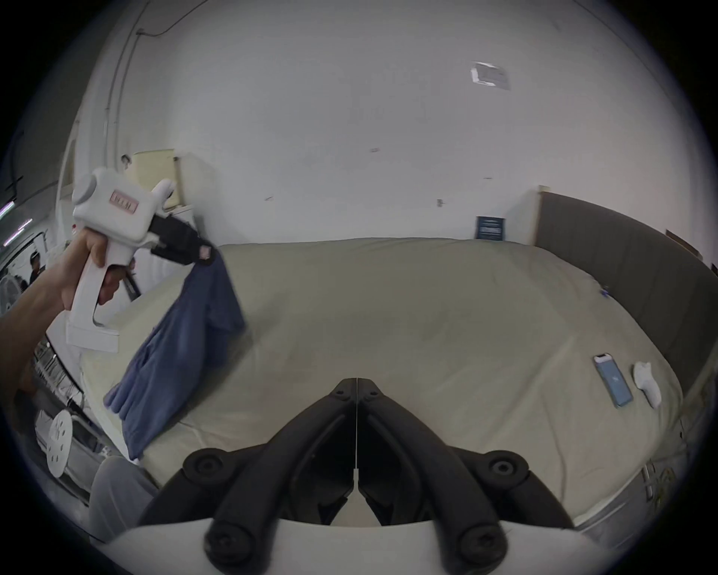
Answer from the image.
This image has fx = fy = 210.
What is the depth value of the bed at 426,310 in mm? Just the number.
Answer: 488
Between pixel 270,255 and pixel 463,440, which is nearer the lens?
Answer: pixel 463,440
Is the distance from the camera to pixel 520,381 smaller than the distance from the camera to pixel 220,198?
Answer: Yes
